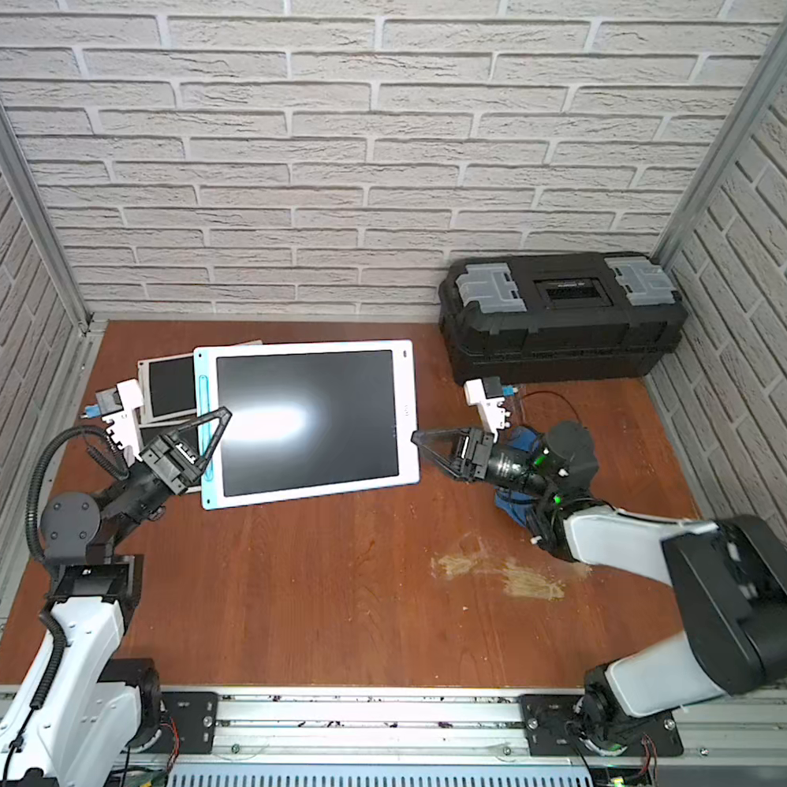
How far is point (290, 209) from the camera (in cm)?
106.8
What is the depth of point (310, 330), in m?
1.224
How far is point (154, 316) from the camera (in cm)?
125.7
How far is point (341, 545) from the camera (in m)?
0.921
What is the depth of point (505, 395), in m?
0.778
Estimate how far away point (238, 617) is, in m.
0.847
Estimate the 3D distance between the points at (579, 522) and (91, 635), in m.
0.533
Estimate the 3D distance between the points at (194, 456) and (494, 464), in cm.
38.0
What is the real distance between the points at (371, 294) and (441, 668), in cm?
72.3
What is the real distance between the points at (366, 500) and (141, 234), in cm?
66.5
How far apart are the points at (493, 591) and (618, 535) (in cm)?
32.2
